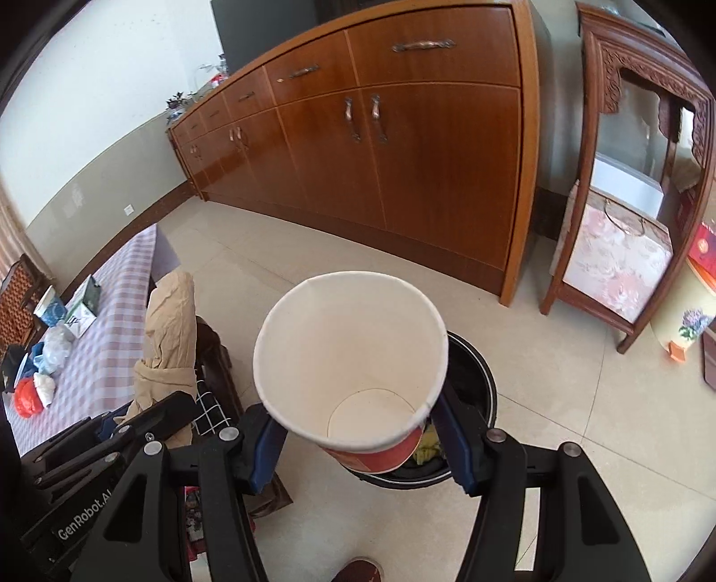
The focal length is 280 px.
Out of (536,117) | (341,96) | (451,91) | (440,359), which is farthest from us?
(341,96)

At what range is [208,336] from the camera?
2.184 feet

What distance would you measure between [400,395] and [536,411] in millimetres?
537

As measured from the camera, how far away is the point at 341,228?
1003 millimetres

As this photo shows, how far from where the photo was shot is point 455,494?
423mm

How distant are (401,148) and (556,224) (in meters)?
0.649

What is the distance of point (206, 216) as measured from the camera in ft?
5.430

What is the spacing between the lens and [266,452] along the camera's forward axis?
0.074m

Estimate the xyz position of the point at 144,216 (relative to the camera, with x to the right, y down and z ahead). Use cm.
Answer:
(-206.6, -87.7, 190.6)

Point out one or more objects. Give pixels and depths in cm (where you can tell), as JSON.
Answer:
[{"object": "empty red paper cup", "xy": [354, 358], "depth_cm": 13.2}, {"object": "cloth", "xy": [170, 331]}, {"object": "carved wooden stand", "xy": [627, 215]}]

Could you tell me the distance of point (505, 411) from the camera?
0.509m

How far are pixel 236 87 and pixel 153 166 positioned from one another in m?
1.820

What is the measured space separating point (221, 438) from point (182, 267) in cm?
150.2

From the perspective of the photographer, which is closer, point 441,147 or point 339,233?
point 441,147

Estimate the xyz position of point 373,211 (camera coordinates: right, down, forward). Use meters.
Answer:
(0.039, -0.299, 0.810)

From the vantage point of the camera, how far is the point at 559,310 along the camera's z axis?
0.634 metres

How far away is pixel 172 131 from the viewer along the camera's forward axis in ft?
4.623

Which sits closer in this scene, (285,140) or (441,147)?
(441,147)
